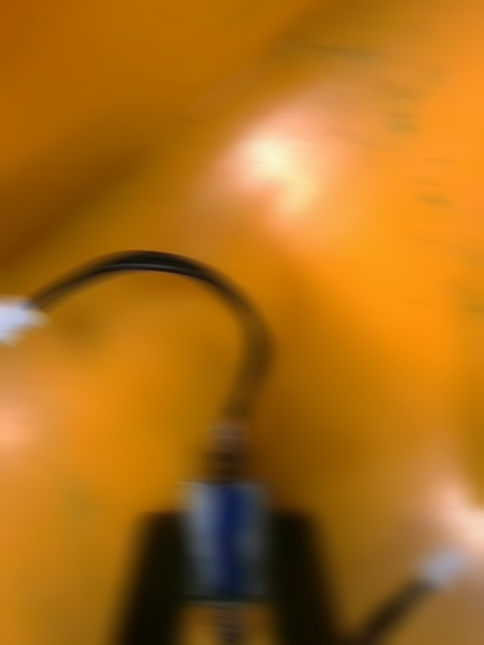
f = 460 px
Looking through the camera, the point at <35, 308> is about ten centimetres away.
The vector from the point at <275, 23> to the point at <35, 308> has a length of seven centimetres.
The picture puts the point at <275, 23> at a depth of eight centimetres.
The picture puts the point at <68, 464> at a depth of eleven centimetres.
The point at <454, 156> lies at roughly nine centimetres from the camera.
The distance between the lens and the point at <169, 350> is ten centimetres.
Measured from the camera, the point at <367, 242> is ten centimetres away.
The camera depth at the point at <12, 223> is eight centimetres.
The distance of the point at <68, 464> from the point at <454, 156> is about eleven centimetres.
